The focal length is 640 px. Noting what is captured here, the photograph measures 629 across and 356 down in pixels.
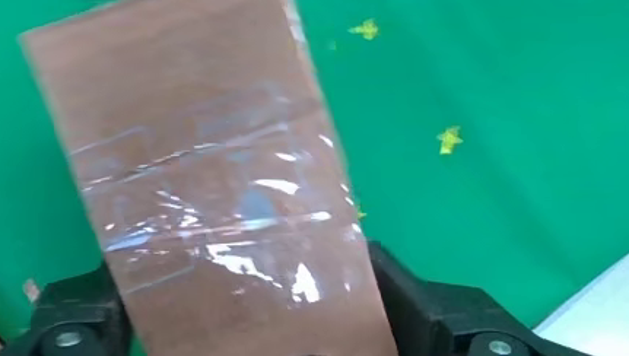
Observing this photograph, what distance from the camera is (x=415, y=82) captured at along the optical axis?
358 millimetres

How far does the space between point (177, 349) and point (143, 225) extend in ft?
0.093

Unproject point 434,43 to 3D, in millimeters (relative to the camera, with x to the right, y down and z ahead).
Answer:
(60, -70, 356)

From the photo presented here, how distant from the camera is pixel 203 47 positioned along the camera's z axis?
0.443 ft

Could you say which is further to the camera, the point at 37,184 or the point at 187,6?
the point at 37,184

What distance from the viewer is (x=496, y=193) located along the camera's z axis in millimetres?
377

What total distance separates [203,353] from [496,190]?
27.2cm

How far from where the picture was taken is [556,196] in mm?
383

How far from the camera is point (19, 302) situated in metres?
0.344

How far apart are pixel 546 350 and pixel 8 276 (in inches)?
12.19

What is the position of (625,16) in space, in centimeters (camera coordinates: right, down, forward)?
(15.8, -8.2, 36.9)

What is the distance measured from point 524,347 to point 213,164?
0.231 feet

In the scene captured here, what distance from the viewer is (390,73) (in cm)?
35.6

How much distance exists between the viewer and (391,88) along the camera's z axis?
357mm

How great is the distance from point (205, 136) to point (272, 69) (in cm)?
2.0

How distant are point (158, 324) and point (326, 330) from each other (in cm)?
3.7

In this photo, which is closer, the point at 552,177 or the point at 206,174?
the point at 206,174

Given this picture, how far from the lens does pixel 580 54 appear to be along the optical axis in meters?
0.369

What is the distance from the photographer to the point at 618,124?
38.0 centimetres

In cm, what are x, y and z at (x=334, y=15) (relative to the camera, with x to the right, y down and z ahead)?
(0.9, -8.4, 34.8)
